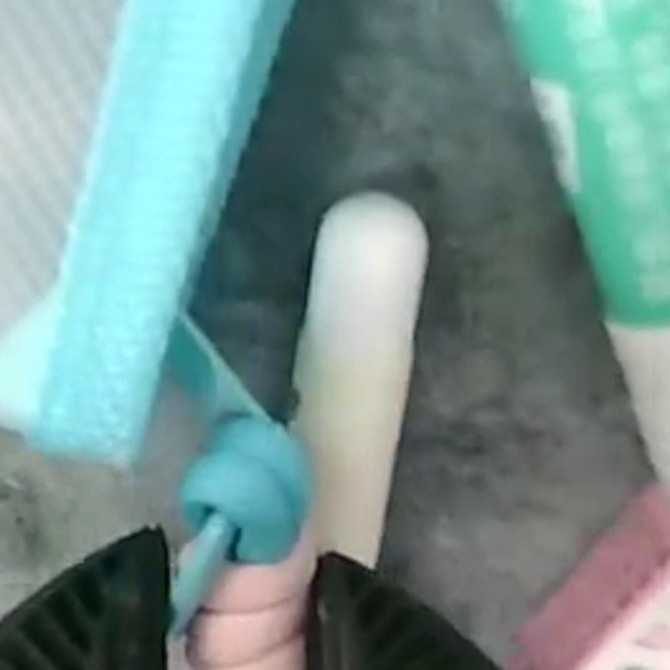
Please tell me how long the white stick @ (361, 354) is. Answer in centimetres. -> close to 4 cm
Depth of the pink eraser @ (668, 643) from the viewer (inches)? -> 5 in, roughly.
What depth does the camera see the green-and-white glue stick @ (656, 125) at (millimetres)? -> Roughly 101 mm from the viewpoint.
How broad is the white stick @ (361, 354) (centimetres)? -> It measures about 1 cm.
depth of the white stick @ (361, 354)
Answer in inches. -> Looks like 5 in.
